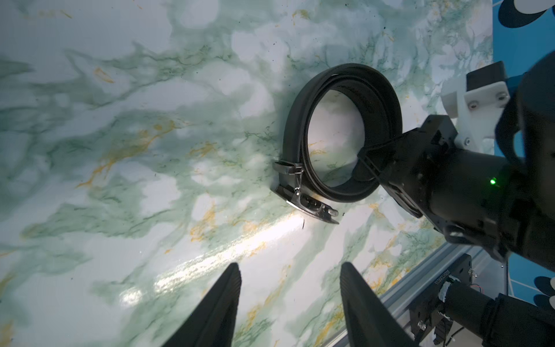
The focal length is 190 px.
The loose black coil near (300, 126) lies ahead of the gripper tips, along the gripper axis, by 0.11m.
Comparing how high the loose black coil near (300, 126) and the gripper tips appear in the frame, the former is higher.
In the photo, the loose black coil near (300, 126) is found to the right of the gripper.
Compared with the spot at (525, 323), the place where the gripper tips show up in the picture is higher.
